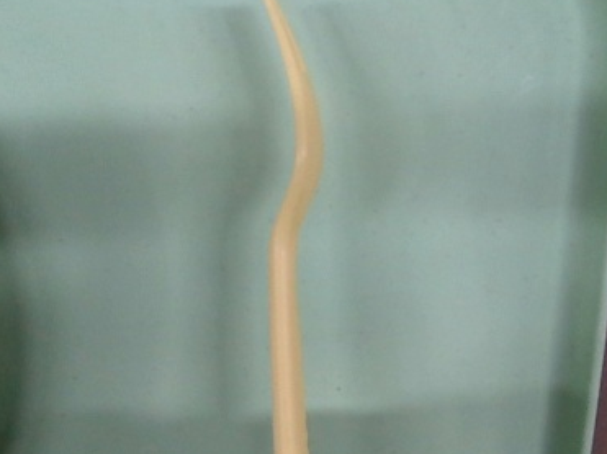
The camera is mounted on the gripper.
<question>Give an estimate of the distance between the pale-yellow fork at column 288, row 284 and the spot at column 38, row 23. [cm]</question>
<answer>9</answer>
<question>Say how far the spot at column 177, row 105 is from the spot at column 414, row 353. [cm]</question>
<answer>9</answer>
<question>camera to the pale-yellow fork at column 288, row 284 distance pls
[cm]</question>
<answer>15</answer>
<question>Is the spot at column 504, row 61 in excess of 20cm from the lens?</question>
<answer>Nope</answer>
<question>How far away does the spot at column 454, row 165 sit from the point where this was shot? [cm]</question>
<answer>17</answer>
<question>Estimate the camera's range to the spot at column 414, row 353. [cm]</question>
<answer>18</answer>
